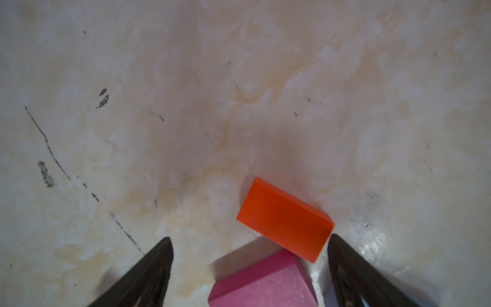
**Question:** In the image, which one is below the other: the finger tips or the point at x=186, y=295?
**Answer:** The point at x=186, y=295

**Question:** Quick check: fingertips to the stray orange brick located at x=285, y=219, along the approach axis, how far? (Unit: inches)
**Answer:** About 0.4 in

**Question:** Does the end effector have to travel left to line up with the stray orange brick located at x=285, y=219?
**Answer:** No

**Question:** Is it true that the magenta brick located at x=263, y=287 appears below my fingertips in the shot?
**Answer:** Yes

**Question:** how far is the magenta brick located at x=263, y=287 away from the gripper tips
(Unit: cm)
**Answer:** About 2.7 cm

